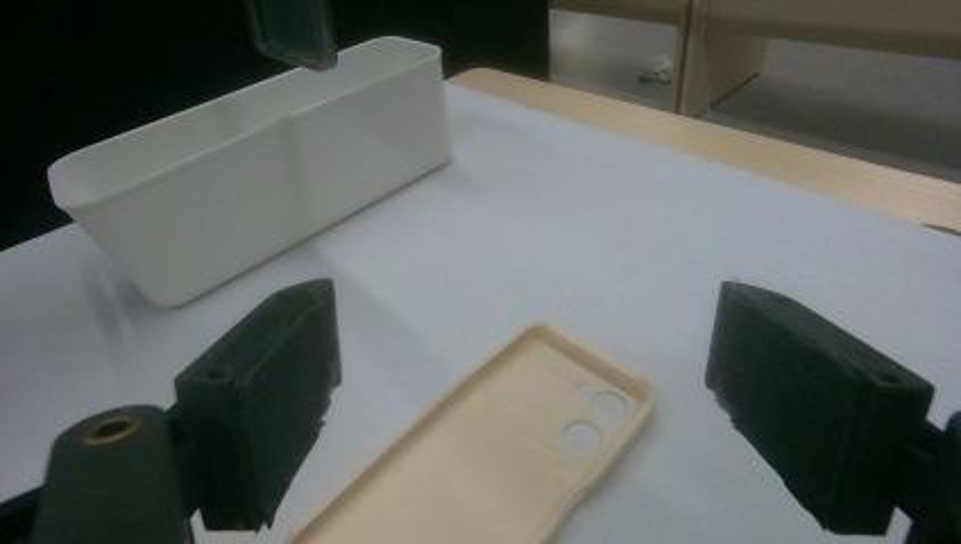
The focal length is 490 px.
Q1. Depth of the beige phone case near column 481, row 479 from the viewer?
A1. about 217mm

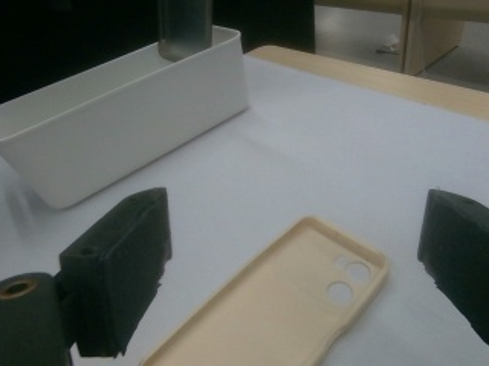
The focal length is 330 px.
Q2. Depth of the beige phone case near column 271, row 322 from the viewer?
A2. about 215mm

